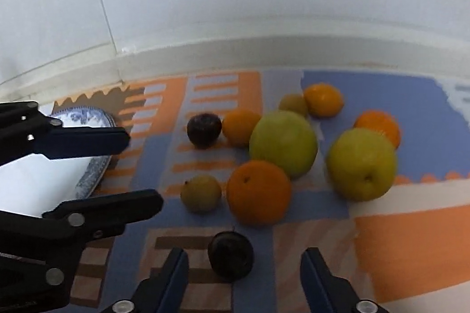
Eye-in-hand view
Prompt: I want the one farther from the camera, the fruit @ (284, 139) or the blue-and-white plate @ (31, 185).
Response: the blue-and-white plate

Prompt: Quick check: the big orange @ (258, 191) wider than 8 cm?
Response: no

